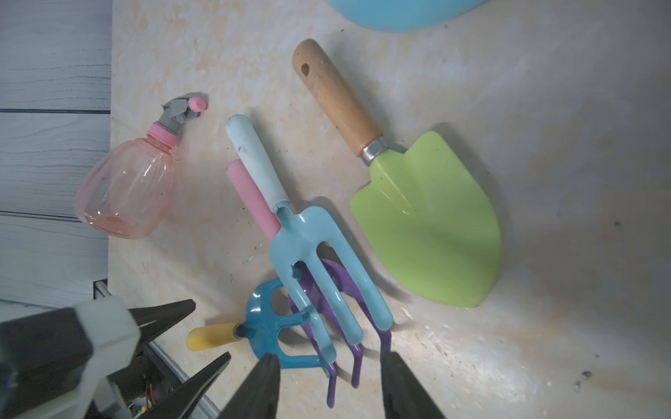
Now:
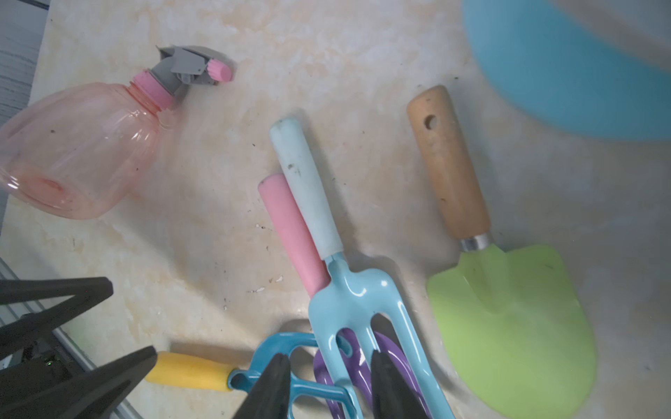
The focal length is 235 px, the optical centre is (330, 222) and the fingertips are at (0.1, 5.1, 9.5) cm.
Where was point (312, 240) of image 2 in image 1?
[264, 198]
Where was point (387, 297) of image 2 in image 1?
[325, 227]
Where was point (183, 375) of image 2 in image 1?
[209, 339]
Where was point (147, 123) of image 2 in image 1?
[164, 160]
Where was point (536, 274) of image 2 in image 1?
[427, 161]
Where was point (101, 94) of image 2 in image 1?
[129, 147]
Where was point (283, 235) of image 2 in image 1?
[248, 204]
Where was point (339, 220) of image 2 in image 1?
[287, 179]
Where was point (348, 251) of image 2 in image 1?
[296, 202]
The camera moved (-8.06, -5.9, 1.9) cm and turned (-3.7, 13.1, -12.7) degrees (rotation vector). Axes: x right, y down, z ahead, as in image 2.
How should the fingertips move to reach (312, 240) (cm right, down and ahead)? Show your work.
In image 1: (264, 198)
Lens distortion: small
With the camera's turn undone = (264, 198) rotated by (3.7, -13.1, 12.7) degrees = (210, 158)
Parallax in x = 210 - 312 = -102 px
Pixels from centre = 210 - 330 = -120 px
Depth = (focal length * move right - pixels from centre * move ahead) / parallax = (235 * (-8.06) - (-120) * 1.9) / (-102) = (-1894.1 - (-228)) / (-102) = -1666.1 / (-102) = 16.3 cm
Right of the camera = (x - centre x) * depth / focal length = (312 - 330) * 16.3 / 235 = -1.2 cm
Down from the camera = (y - centre y) * depth / focal length = (240 - 222) * 16.3 / 235 = 1.2 cm
Offset = (right, down, depth) - fingertips = (-1.2, 1.2, 16.3) - (0.1, 5.1, 9.5) = (-1.3, -3.9, 6.8) cm
Is that point where the fingertips would close? no
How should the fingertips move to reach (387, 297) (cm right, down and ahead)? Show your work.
In image 1: (325, 227)
Lens distortion: small
With the camera's turn undone = (325, 227) rotated by (3.7, -13.1, 12.7) degrees = (271, 204)
Parallax in x = 271 - 387 = -116 px
Pixels from centre = 271 - 330 = -59 px
Depth = (focal length * move right - pixels from centre * move ahead) / parallax = (235 * (-8.06) - (-59) * 1.9) / (-116) = (-1894.1 - (-112.1)) / (-116) = -1782 / (-116) = 15.4 cm
Right of the camera ~ 3.7 cm
Down from the camera ~ 4.5 cm
Offset = (right, down, depth) - fingertips = (3.7, 4.5, 15.4) - (0.1, 5.1, 9.5) = (3.6, -0.6, 5.9) cm
Is that point where the fingertips would close? no
